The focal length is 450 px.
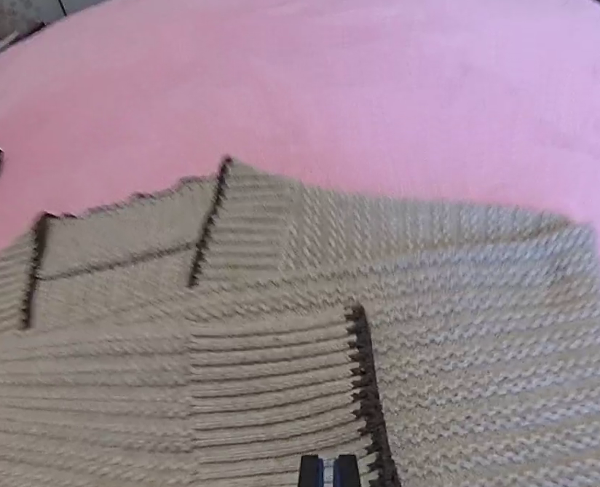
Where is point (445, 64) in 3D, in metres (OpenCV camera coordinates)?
(0.124, -0.166, 0.361)

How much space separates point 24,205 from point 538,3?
64.7 cm

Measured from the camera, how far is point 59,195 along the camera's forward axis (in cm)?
33.9

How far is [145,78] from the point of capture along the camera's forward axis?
1.583ft

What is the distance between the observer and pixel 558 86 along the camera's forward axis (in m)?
0.319

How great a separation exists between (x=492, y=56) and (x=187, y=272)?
332 millimetres

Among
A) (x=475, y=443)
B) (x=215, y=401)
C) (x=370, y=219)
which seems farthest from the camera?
(x=370, y=219)

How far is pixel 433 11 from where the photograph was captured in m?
0.476

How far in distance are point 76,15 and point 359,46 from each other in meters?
1.106

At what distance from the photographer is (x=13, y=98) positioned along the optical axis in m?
0.643

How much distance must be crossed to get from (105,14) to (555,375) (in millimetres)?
1172

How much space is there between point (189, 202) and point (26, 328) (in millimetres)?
132

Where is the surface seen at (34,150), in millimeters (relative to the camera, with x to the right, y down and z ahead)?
(-294, -121, 433)

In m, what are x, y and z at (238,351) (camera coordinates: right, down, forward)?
(-0.027, 0.047, 0.191)

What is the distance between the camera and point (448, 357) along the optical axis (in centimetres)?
17.1

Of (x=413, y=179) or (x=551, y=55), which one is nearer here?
(x=413, y=179)

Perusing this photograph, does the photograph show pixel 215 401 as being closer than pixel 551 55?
Yes

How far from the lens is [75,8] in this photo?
165.5cm

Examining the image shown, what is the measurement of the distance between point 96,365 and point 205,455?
8.1 cm

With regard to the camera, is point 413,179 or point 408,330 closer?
point 408,330

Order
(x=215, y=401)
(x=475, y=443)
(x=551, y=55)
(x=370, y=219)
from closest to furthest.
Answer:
(x=475, y=443)
(x=215, y=401)
(x=370, y=219)
(x=551, y=55)

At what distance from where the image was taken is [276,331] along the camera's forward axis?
0.638 ft

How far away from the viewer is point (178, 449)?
0.167 meters
